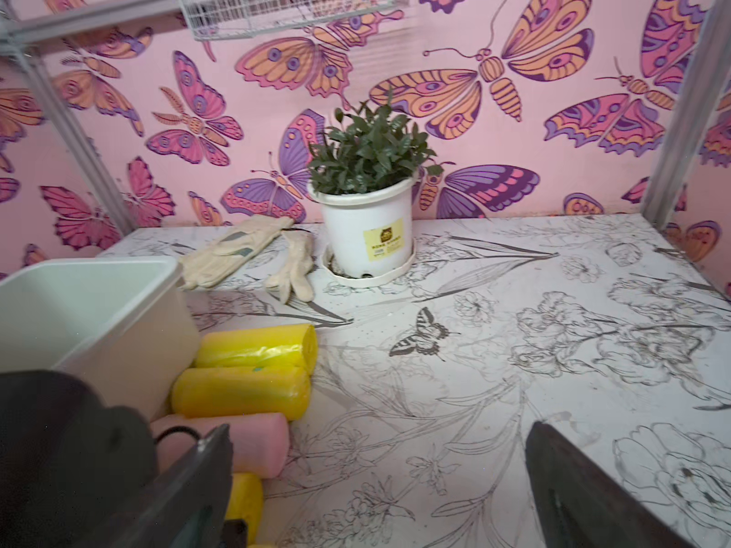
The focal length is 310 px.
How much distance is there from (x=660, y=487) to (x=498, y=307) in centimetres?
21.6

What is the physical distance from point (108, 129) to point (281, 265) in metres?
0.53

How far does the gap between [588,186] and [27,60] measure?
1.12m

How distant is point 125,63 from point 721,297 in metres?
1.04

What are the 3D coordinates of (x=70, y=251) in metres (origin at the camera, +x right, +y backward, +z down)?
(-0.672, -0.738, -0.048)

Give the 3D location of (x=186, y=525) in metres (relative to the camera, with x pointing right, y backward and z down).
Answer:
(-0.046, -0.082, 0.060)

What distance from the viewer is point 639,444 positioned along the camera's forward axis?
25.8cm

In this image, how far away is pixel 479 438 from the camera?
28.6 cm

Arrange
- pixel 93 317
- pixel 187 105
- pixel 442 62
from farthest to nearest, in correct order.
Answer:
pixel 187 105 > pixel 442 62 > pixel 93 317

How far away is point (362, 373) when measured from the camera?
1.193ft

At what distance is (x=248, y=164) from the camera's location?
68.5cm

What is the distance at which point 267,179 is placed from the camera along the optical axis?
2.280 ft

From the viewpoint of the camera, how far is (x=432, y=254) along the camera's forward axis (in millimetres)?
525

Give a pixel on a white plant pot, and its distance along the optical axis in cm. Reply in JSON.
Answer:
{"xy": [367, 232], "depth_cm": 44.0}

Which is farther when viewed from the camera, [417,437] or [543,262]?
[543,262]

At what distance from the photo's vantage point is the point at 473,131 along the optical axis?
551 mm

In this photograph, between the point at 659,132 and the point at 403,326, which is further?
the point at 659,132

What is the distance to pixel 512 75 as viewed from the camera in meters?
0.49
